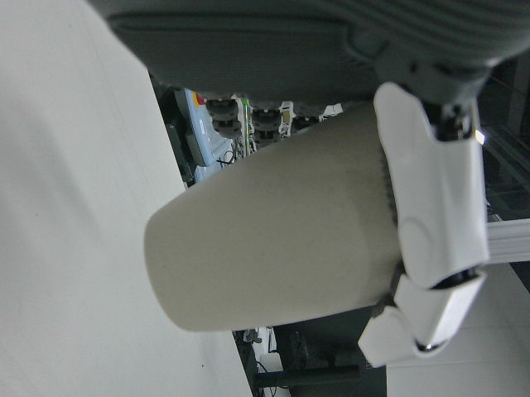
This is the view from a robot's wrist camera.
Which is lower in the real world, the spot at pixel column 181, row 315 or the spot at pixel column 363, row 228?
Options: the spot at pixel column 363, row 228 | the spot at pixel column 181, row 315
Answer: the spot at pixel column 181, row 315
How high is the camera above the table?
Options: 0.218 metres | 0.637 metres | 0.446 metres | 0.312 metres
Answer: 0.218 metres
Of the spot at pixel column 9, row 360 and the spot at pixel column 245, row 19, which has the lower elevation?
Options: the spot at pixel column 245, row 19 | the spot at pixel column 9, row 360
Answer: the spot at pixel column 9, row 360
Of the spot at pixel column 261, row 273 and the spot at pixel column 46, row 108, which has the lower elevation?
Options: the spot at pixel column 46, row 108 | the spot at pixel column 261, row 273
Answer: the spot at pixel column 46, row 108
